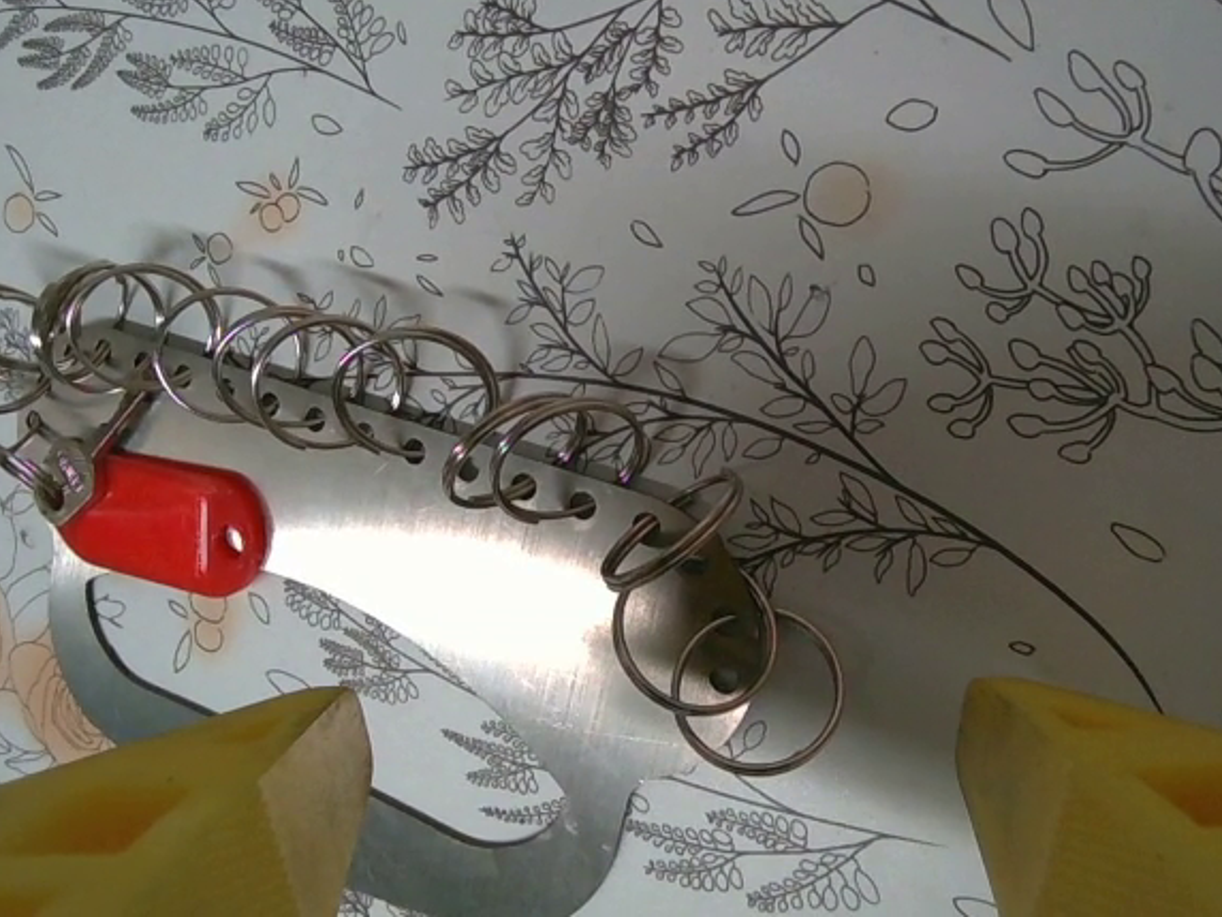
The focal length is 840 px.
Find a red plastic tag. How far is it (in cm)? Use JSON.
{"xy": [169, 522], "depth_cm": 14.7}
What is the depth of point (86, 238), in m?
0.159
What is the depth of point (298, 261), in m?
0.143
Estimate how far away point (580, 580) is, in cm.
12.7
